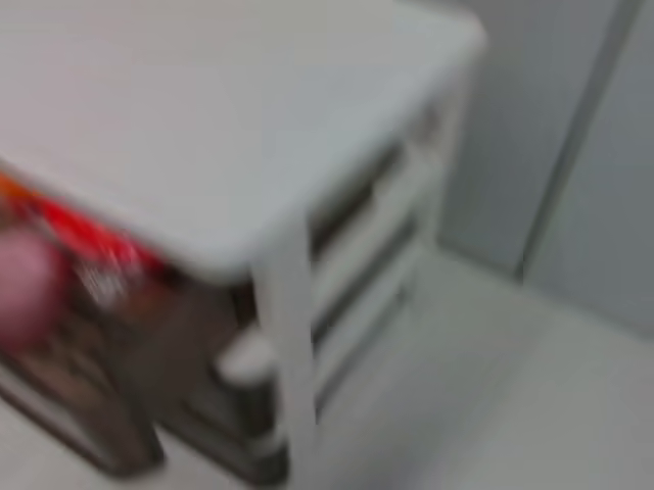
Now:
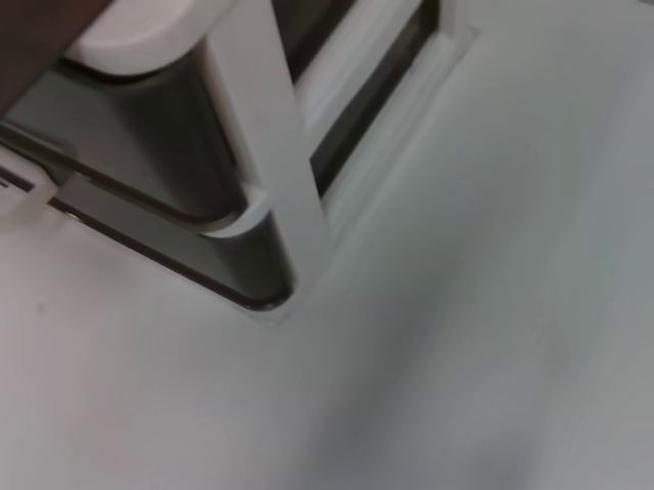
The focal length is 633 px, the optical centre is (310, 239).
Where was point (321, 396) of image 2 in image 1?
out of view
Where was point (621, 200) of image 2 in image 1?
[509, 412]
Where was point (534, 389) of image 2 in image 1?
out of view
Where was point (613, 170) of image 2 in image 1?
[505, 390]
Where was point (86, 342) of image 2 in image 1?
out of view
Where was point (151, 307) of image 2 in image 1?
[173, 469]
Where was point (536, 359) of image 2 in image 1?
out of view
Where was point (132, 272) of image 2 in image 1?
[160, 440]
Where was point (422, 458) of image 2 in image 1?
out of view
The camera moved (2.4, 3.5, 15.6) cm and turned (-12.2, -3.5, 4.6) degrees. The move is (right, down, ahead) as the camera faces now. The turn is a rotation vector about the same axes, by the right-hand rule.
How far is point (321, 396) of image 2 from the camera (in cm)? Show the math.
In image 1: out of view, so can't triangulate
Depth by eye ≈ 31.4 cm
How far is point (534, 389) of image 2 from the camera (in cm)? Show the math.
In image 1: out of view, so can't triangulate
Depth by eye ≈ 30.5 cm
